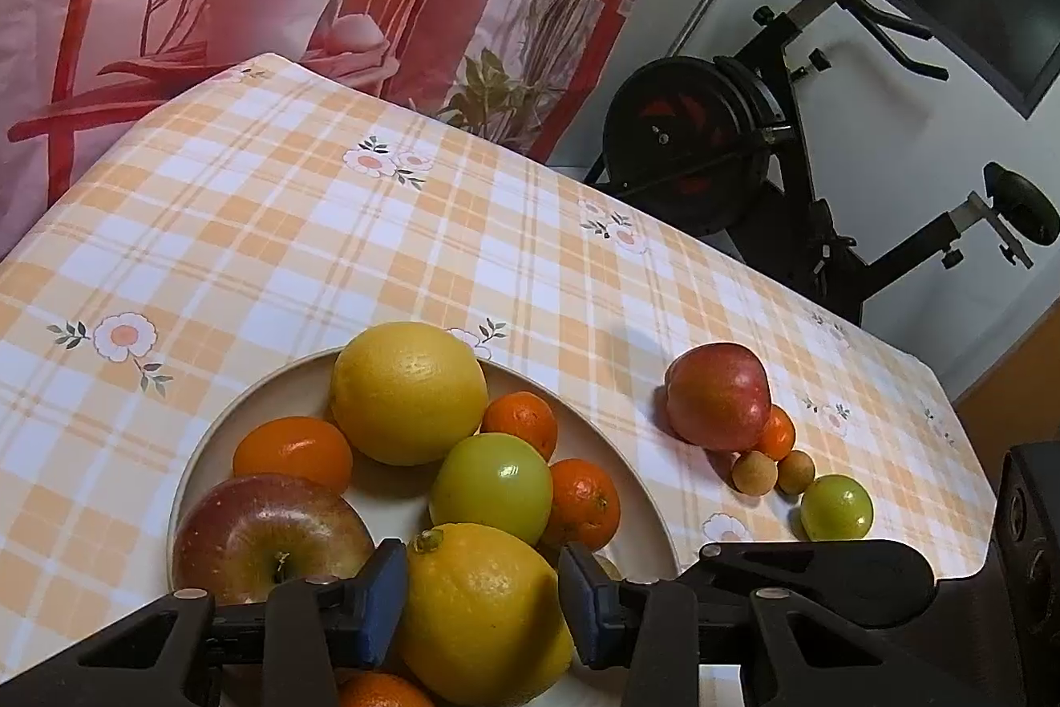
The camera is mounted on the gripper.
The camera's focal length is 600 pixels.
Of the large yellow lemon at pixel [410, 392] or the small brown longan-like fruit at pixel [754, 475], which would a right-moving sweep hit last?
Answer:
The small brown longan-like fruit
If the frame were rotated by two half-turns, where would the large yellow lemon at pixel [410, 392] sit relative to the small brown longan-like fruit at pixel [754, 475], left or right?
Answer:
Left
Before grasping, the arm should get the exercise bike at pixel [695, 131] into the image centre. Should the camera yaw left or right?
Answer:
Right
